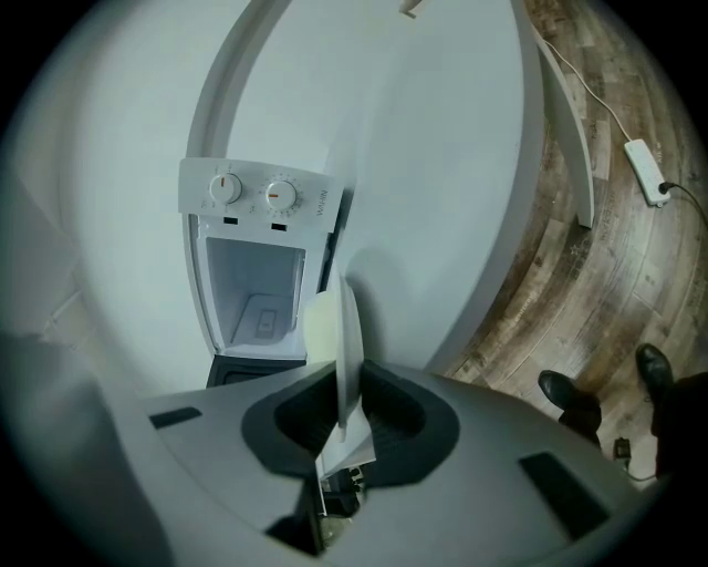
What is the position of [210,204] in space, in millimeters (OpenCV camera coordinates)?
(-192, -102, 169)

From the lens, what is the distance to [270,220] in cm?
20.8

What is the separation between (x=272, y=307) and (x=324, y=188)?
0.47 metres

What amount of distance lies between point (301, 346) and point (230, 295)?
229mm

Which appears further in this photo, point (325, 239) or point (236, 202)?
point (325, 239)

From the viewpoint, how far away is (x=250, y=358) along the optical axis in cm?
34.7

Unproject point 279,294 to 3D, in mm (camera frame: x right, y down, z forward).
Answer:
(-277, 47, 581)

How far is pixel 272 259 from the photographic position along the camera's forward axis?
526 mm

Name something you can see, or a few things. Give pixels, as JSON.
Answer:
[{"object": "plate", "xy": [345, 327]}]

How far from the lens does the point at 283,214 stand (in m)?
0.21

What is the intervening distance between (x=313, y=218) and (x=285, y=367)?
345mm

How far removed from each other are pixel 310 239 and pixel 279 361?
0.31m

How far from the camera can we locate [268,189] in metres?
0.17

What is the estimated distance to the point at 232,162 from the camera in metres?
0.15

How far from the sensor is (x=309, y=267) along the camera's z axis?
0.29 meters

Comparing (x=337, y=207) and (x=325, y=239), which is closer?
(x=337, y=207)

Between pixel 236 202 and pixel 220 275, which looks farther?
pixel 220 275

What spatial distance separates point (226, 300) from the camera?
1.109 ft
